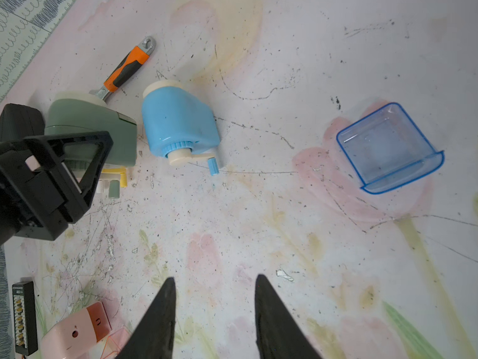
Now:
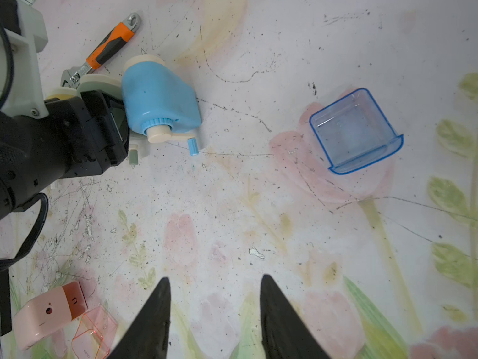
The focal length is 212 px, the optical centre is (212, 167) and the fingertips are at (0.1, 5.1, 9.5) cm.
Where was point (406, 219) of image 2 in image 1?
[451, 239]
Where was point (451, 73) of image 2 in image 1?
out of view
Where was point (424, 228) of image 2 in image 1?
[472, 249]
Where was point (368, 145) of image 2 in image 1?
[401, 161]
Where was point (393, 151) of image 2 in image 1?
[433, 169]
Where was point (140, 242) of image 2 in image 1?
[162, 263]
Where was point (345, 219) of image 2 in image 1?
[380, 239]
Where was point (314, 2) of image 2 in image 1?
[332, 16]
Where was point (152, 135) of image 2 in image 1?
[173, 159]
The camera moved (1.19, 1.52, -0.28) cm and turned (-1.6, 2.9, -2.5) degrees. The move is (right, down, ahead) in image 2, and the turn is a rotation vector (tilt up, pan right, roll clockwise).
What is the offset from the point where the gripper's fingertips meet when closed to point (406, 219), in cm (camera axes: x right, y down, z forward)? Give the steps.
In image 1: (451, 239)
Lens distortion: small
With the camera's turn undone = (451, 239) rotated by (1.6, -2.9, 2.5) degrees = (423, 238)
Parallax in y = 238 - 219 = 19 px
Pixels from centre = 238 - 167 = 71 px
Depth = (focal length * move down - pixels from centre * move ahead) / parallax = (212 * 1.52 - 71 * (-0.28)) / 19 = (322.24 - (-19.88)) / 19 = 342.12 / 19 = 18.0 cm
Right of the camera ~ 16.6 cm
Down from the camera ~ 4.1 cm
From the fingertips = (right, down, depth) - fingertips = (16.6, 4.1, 18.0) - (0.1, 5.1, 9.5) = (16.5, -1.0, 8.5) cm
Is that point where the fingertips would close? no
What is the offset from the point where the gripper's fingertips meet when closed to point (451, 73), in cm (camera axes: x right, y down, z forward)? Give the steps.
In image 1: out of view, so can't triangulate
Depth ~ 17.3 cm
Right of the camera ~ 19.7 cm
Down from the camera ~ -7.2 cm
From the fingertips = (right, down, depth) - fingertips = (19.7, -7.2, 17.3) - (0.1, 5.1, 9.5) = (19.6, -12.3, 7.8) cm
Is that point where the fingertips would close? no
